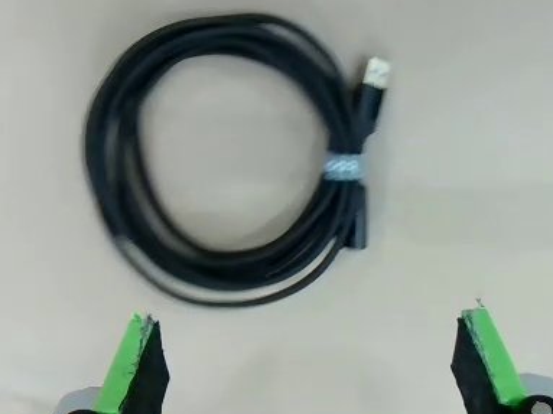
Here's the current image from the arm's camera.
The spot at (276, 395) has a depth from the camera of 298 mm.
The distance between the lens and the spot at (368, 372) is 291 mm.
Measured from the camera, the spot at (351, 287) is 273 mm away.
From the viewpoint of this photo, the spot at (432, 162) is 250 mm away.
